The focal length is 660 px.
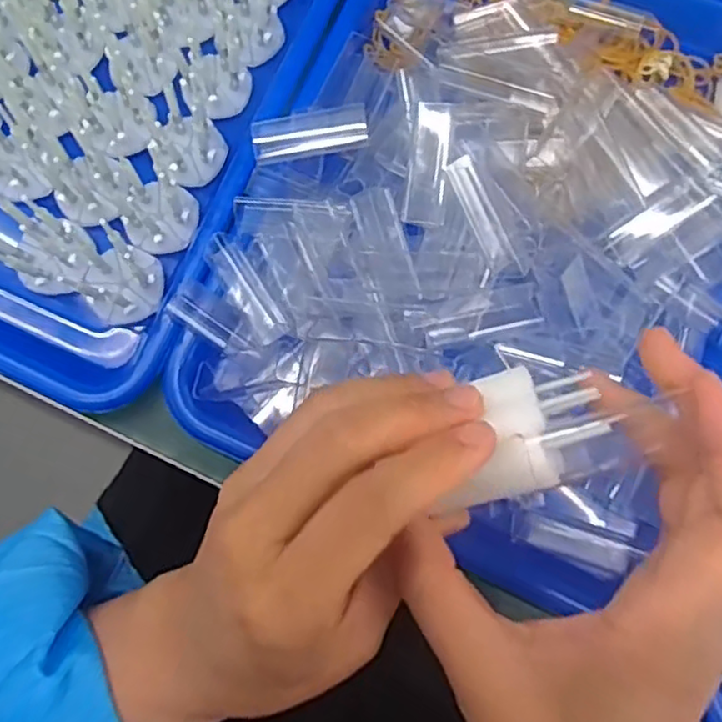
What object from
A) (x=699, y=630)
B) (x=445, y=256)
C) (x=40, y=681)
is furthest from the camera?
(x=445, y=256)

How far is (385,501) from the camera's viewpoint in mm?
195

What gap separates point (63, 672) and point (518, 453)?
17.8 centimetres

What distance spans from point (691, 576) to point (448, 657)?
7.3cm

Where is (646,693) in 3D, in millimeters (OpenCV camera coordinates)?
(71, 81, 203)

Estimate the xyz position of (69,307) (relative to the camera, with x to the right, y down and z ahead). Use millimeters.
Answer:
(-152, -30, 326)

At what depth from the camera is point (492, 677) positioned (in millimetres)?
221

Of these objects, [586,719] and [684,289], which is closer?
[586,719]

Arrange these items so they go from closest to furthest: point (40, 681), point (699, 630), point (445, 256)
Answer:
point (699, 630) < point (40, 681) < point (445, 256)

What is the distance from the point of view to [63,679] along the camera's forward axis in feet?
0.825

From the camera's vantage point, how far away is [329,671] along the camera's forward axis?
0.776 ft

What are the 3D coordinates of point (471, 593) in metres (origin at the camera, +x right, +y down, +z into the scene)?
(0.031, 0.066, 0.225)

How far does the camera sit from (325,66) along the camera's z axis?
32.4 centimetres

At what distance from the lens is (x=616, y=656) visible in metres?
0.205

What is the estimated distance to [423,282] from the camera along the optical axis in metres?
0.311

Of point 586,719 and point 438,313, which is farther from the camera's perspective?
point 438,313

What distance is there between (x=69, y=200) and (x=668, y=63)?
334 millimetres

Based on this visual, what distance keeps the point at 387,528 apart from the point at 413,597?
0.139 ft

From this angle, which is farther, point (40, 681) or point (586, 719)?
point (40, 681)

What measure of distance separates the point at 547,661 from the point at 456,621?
0.086ft

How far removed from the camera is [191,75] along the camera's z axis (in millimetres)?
321

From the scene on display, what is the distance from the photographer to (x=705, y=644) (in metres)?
0.200

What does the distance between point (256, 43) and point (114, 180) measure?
0.371 ft
